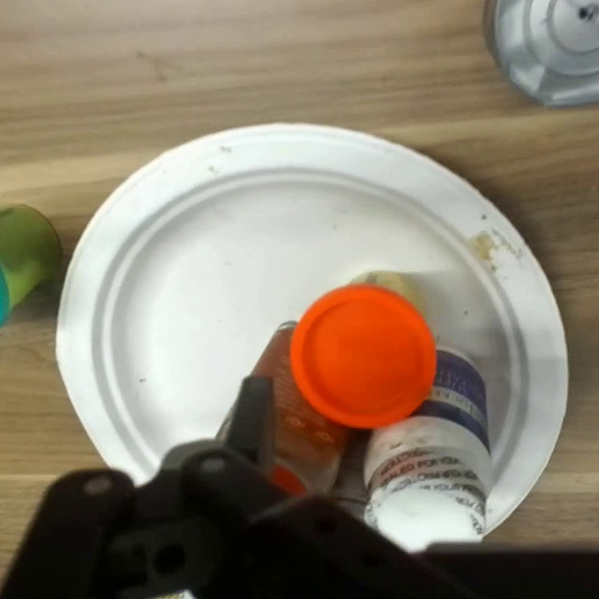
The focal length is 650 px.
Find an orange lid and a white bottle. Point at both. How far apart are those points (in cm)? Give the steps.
Orange lid: pixel (363, 356), depth ≈ 22.4 cm
White bottle: pixel (430, 476), depth ≈ 20.4 cm
Offset across the image ≈ 4.1 cm
Depth offset = 22.4 - 20.4 = 2.0 cm
Distance = √(offset across the image² + depth offset²) = √(4.1² + 2.0²) = 4.6 cm
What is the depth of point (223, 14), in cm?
24.0
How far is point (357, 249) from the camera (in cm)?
26.6
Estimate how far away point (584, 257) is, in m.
0.252
